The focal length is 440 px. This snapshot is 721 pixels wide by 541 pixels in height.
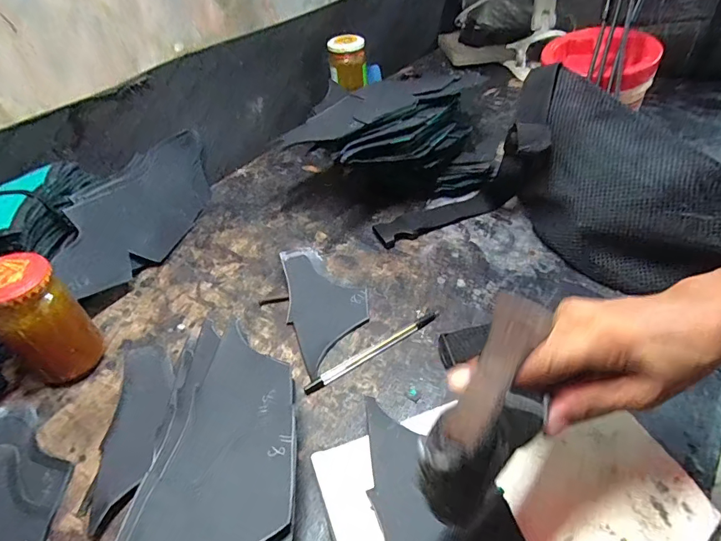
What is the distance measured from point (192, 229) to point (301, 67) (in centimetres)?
33.7

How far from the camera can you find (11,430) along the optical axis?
14.40 inches

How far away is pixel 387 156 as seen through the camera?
19.33 inches

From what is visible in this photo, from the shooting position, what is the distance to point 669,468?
0.942 ft

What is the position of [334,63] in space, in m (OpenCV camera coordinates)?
(-0.042, -0.338, 0.723)

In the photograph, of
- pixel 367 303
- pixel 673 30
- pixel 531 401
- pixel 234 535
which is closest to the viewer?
pixel 531 401

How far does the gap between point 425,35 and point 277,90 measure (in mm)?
505

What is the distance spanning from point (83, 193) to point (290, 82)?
374mm

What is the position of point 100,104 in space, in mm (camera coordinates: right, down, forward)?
(-301, -192, 512)

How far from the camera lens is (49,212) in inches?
17.52

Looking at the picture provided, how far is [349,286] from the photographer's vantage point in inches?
18.07

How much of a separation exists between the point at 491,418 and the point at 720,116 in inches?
29.19

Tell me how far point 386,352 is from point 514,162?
247mm

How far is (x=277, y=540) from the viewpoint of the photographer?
26.7 centimetres

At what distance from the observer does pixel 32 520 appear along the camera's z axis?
313 mm

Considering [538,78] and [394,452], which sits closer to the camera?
[394,452]

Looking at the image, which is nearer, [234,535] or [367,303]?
[234,535]

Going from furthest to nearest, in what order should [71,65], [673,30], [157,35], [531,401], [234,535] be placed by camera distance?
[673,30] > [157,35] > [71,65] > [234,535] > [531,401]

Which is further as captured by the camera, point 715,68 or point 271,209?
point 715,68

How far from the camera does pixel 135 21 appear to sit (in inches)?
20.77

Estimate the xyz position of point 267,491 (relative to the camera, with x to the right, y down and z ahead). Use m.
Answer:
(-0.060, 0.142, 0.285)

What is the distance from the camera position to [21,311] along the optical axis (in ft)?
1.13

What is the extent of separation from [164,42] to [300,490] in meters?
0.55
